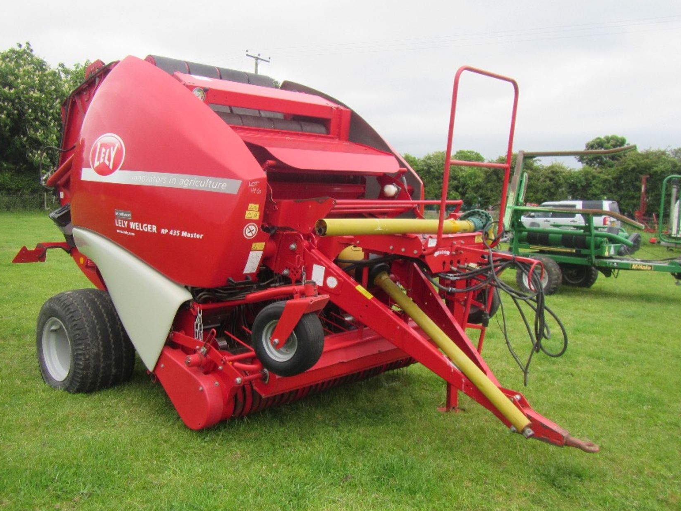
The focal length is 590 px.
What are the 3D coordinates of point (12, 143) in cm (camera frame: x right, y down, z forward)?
(-1397, -475, 2461)

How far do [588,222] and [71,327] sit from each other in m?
8.04

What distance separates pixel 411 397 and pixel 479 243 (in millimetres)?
1294

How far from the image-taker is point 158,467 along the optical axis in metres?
3.16

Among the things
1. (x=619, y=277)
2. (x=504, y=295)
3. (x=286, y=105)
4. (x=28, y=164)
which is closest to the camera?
(x=286, y=105)

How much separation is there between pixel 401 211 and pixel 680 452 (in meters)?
2.40

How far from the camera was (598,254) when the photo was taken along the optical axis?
9689 millimetres

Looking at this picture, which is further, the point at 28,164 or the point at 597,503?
the point at 28,164

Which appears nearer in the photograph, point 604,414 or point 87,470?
point 87,470

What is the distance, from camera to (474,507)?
9.59 ft

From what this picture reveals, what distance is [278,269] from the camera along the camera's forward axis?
3603 mm

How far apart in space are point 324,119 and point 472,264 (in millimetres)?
1654

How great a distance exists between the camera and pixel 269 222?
3554 millimetres

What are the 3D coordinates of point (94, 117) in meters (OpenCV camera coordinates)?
(-1.73, -0.97, 4.07)

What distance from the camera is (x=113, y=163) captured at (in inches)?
150

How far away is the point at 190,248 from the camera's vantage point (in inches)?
134

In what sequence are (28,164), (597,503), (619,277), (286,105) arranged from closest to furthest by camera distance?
1. (597,503)
2. (286,105)
3. (619,277)
4. (28,164)

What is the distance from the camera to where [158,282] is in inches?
144

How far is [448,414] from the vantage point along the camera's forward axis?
4066 millimetres

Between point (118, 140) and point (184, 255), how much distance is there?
3.20 feet

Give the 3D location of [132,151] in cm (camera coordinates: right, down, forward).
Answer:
(-131, -65, 367)

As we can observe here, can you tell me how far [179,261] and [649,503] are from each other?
2.85m
